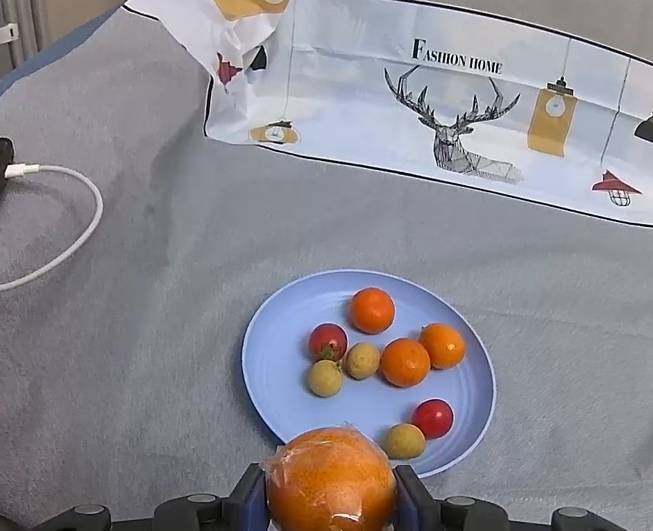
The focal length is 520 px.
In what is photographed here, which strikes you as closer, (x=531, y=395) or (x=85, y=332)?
(x=85, y=332)

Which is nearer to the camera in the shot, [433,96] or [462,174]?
[462,174]

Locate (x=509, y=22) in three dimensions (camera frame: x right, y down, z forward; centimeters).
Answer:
(24.4, -34.5, 62.8)

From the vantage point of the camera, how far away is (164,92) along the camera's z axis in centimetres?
46.1

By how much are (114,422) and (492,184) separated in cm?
52.0

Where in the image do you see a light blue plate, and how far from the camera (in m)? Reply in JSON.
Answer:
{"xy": [273, 367], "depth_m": 0.386}

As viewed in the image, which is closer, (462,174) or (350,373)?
(350,373)

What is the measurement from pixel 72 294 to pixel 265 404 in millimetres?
158

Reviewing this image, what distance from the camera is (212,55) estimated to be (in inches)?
22.40

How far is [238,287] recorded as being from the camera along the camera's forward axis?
45.3 cm

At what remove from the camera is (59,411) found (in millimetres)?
289

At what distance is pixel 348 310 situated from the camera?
0.433 meters

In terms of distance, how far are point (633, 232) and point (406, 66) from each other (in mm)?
380

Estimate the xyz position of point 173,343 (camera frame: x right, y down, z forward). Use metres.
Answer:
(-0.123, 0.060, 0.400)

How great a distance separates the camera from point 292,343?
406mm

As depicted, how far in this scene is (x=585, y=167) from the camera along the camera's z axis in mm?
692

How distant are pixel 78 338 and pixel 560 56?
68.4 cm

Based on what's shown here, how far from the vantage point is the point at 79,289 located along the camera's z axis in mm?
331

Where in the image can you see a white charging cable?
(100, 207)
